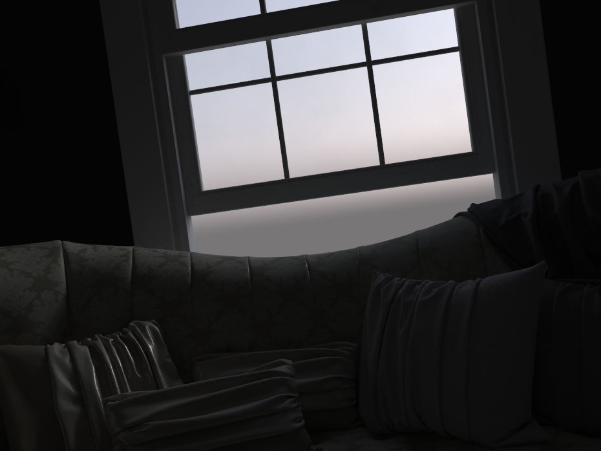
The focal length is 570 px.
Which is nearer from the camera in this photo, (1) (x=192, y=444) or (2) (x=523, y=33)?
(1) (x=192, y=444)

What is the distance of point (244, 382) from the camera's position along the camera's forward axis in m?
1.59

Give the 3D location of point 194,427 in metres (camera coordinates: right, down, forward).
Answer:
(-0.27, 0.51, 1.43)

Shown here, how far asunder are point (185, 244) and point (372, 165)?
901mm

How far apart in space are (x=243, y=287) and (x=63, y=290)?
60 cm

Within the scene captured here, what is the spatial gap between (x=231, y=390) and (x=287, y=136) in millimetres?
1351

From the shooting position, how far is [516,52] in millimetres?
2383

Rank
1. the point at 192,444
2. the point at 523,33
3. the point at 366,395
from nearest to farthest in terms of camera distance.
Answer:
the point at 192,444 < the point at 366,395 < the point at 523,33

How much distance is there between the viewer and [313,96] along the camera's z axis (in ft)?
8.43

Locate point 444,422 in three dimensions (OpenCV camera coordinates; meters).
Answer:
(0.37, 0.51, 1.48)

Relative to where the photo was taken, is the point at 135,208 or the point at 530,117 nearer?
the point at 530,117

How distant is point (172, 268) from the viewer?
2.02m

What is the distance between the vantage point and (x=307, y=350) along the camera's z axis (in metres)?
1.79

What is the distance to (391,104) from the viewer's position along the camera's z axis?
8.32ft

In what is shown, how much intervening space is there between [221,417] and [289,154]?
4.58ft

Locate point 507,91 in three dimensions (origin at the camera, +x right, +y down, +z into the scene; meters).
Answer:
(0.85, -0.55, 2.39)

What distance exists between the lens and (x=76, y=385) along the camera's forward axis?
1.60 metres

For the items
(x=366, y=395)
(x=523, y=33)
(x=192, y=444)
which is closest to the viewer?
(x=192, y=444)

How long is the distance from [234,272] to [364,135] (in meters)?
0.93

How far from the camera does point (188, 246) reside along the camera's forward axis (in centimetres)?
255

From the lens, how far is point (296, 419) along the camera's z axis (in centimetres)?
153

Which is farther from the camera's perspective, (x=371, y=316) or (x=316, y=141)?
(x=316, y=141)

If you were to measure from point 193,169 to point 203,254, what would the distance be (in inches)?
23.3
